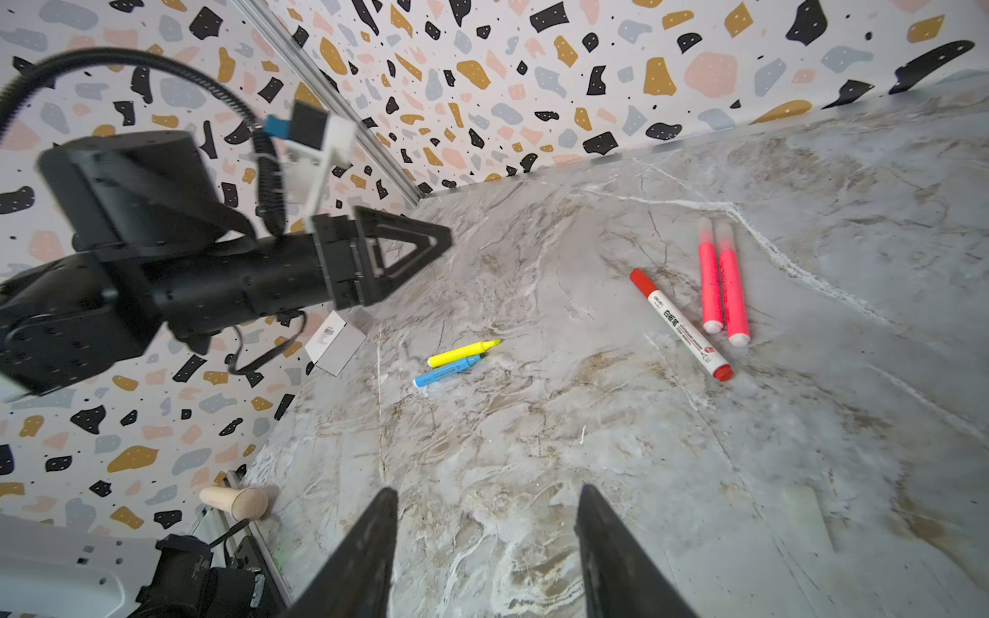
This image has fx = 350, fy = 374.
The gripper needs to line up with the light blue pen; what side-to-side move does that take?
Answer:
0.034m to the left
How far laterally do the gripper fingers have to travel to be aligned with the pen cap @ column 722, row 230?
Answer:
0.252m to the right
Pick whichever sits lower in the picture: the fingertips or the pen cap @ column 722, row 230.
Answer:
the fingertips
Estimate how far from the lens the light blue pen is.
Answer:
0.475m
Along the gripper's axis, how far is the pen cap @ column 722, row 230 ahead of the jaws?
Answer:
0.310m
